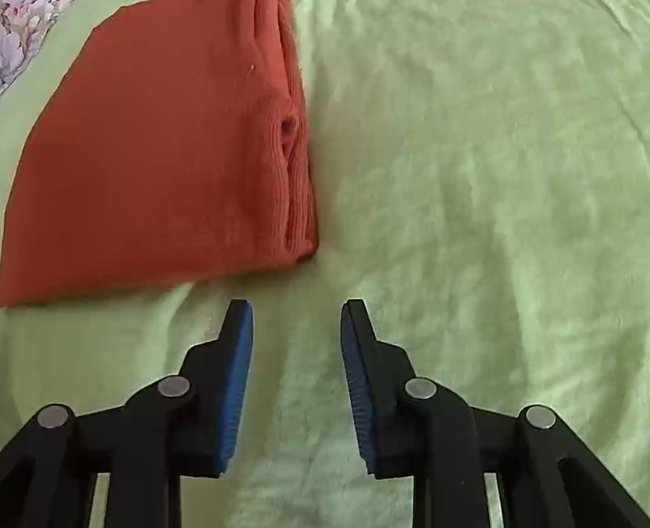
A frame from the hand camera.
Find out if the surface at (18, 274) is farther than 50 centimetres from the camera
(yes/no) no
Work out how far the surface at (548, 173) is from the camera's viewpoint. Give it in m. 0.133 metres
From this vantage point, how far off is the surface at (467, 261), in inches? 5.2 inches
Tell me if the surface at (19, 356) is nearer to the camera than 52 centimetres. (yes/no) yes
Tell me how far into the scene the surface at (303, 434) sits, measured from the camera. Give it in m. 0.129 metres
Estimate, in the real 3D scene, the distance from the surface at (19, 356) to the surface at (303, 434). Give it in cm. 21.1 centimetres
